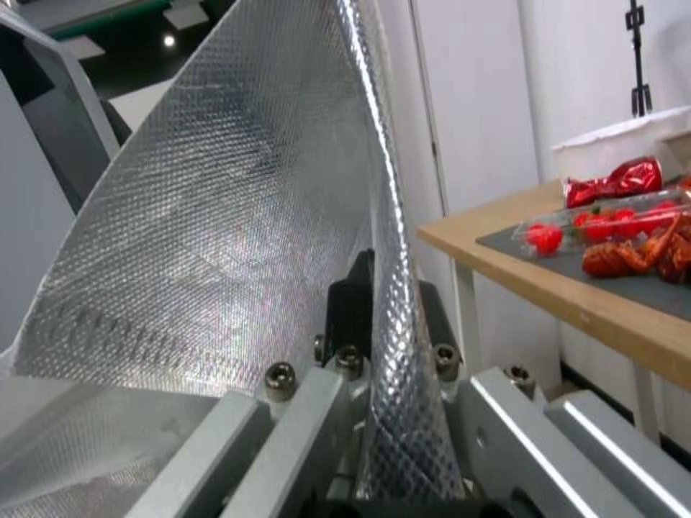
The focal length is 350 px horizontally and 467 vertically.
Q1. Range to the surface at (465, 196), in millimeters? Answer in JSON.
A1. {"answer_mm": 1362}

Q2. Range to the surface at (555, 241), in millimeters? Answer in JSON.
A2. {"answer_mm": 457}

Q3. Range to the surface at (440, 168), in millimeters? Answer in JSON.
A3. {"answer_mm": 1345}

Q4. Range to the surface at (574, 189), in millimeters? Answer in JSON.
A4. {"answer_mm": 582}

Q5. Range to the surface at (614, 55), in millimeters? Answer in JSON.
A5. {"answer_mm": 962}

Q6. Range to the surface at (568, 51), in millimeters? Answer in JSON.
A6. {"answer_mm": 1119}

